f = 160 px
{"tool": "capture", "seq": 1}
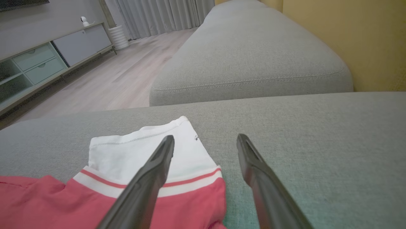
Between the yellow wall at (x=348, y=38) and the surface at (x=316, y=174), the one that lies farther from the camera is the yellow wall at (x=348, y=38).
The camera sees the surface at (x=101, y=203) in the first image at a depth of 141 millimetres.
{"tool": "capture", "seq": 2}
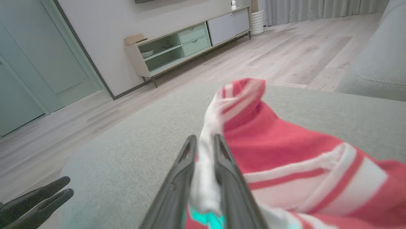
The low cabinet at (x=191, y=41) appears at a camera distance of 1957 millimetres.
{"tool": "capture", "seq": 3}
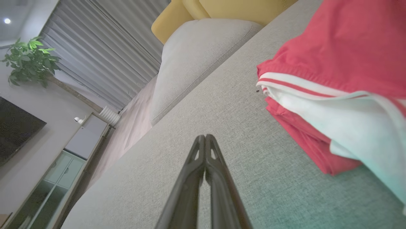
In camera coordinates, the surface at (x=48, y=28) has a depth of 2711 millimetres.
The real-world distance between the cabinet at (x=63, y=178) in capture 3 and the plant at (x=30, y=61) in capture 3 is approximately 1928 millimetres.
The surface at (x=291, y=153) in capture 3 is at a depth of 137 millimetres.
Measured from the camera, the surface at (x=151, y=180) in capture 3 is 250 millimetres away.
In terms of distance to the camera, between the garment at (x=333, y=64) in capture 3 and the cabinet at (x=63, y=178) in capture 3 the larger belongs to the cabinet.
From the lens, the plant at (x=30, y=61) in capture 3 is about 2218 millimetres away.
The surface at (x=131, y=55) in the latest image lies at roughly 3184 millimetres from the camera.
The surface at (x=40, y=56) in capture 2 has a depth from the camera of 1954 millimetres.
